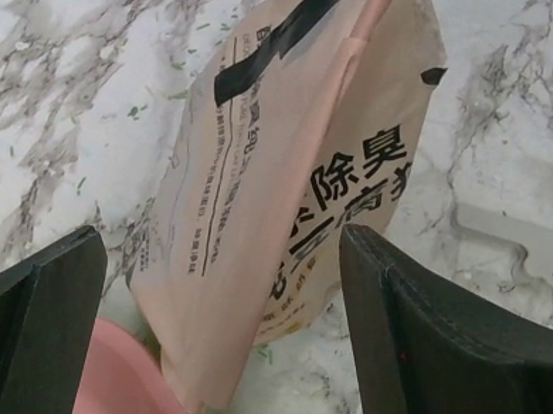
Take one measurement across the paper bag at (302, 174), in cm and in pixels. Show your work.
Physical span ≈ 12.1 cm
Edge pixels: (190, 90), (373, 228)
Span in pixels = √((373 − 190)² + (228 − 90)²) = 229 px
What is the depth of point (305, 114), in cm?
17.5
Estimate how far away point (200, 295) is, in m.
0.20
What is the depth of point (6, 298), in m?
0.09
